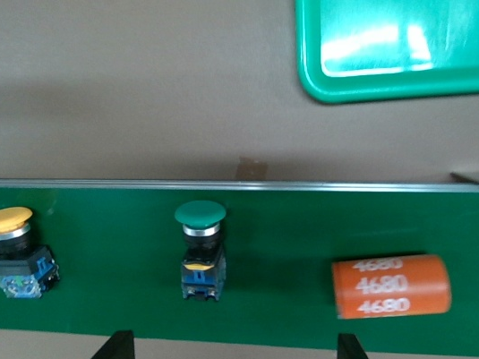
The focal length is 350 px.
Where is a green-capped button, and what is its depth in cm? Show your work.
Pixel: (201, 214)
Edge pixels: (175, 214), (225, 214)
Size in the image = 225 − 175 = 50 px
Real size ≈ 3.9 cm
Depth = focal length × real size ÷ size in the image = 350 × 3.9 ÷ 50 = 27.3 cm
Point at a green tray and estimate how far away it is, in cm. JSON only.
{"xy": [363, 49], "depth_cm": 30.2}
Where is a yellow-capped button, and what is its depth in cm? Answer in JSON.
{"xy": [2, 221], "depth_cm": 27.6}
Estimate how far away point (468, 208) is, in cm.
26.5
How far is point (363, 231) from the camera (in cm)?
27.8
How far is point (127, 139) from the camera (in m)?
0.349
